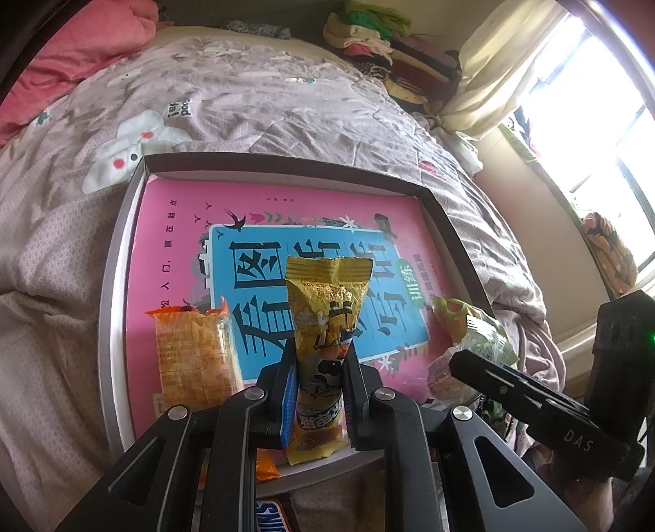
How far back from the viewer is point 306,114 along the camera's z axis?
13.71 inches

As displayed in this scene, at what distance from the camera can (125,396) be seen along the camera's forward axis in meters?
0.10

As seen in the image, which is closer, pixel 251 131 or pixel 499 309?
pixel 251 131

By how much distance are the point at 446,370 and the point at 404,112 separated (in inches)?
31.03

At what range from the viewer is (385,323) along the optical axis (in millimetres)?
188

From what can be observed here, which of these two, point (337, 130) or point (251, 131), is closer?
point (251, 131)

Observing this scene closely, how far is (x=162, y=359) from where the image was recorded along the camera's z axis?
100 millimetres

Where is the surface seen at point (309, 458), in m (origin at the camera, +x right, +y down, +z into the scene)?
(-0.007, 0.097, 0.113)

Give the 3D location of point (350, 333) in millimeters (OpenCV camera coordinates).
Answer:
(12, 22, 101)

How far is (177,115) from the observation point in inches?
8.46

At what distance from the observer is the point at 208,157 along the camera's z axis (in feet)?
0.57

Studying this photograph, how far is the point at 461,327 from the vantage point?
187 millimetres

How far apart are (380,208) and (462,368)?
7.17 inches

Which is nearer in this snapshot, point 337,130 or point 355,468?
point 355,468

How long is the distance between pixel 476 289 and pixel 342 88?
2.002 feet

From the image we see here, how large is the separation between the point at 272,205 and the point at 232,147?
0.336ft

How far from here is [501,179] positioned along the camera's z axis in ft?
4.24
